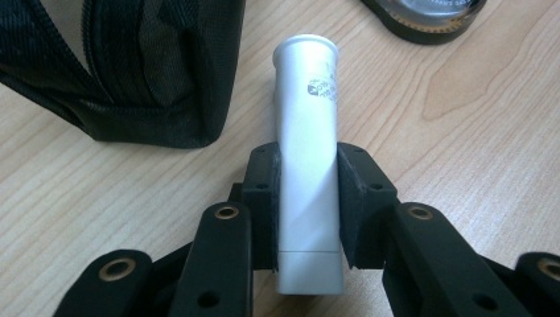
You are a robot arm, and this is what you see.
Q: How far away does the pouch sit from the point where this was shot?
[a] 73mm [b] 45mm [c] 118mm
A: a
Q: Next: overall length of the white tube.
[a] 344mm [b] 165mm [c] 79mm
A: c
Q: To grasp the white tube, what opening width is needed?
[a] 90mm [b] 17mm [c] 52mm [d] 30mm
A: b
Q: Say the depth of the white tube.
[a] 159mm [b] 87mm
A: b
